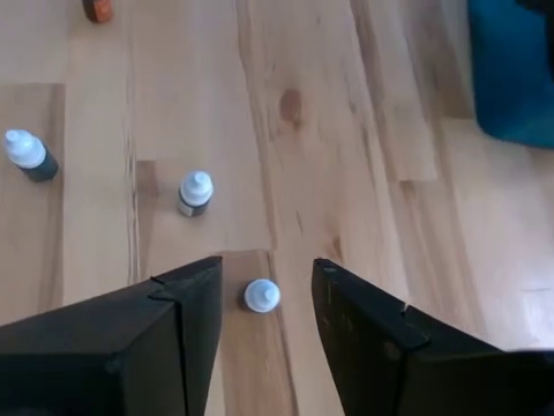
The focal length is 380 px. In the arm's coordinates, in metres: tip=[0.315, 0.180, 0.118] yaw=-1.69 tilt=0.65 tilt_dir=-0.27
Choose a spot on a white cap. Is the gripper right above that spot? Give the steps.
White cap: at (261, 290)
Where the gripper would land: (229, 298)
Error right in the picture ≈ 0.013 m
Error up in the picture ≈ 0.002 m
Picture right, in the arm's axes = (cos(yaw), sin(yaw)) = (cos(-1.69), sin(-1.69)) = (-0.119, -0.993)
Picture up, in the arm's axes = (-sin(yaw), cos(yaw)) = (0.993, -0.119)
Move = error right · picture right + error up · picture up = 0.013 · (-0.119, -0.993) + 0.002 · (0.993, -0.119) = (0.000, -0.013) m
New position = tip + move = (0.315, 0.180) + (0.000, -0.013) = (0.315, 0.167) m
Length of the move = √(0.000² + (-0.013)²) = 0.013 m
Lined up (within 0.02 m)? 0.013 < 0.02, so yes
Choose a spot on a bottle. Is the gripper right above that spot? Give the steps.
Bottle: at (28, 154)
Where the gripper would land: (229, 298)
Error right in the picture ≈ -0.111 m
Error up in the picture ≈ 0.069 m
Picture right, in the arm's axes = (cos(yaw), sin(yaw)) = (cos(-1.69), sin(-1.69)) = (-0.119, -0.993)
Picture up, in the arm's axes = (-sin(yaw), cos(yaw)) = (0.993, -0.119)
Move = error right · picture right + error up · picture up = -0.111 · (-0.119, -0.993) + 0.069 · (0.993, -0.119) = (0.082, 0.102) m
New position = tip + move = (0.315, 0.180) + (0.082, 0.102) = (0.397, 0.282) m
Length of the move = √(0.082² + 0.102²) = 0.131 m
Lined up (within 0.02 m)? 0.131 ≥ 0.02, so no
